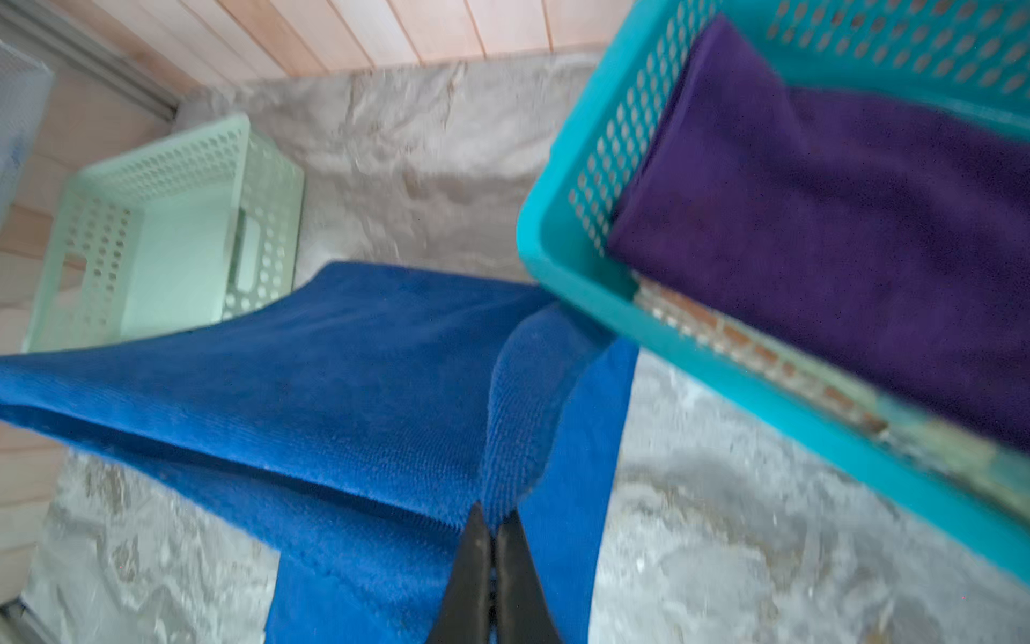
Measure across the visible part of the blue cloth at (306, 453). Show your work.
True span: about 27.6 cm
Endpoints: (99, 454), (616, 452)
Span in the image = sqrt((616 - 99)^2 + (454 - 452)^2) = 517 px
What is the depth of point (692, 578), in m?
0.23
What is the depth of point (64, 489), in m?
0.48
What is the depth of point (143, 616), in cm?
39.0
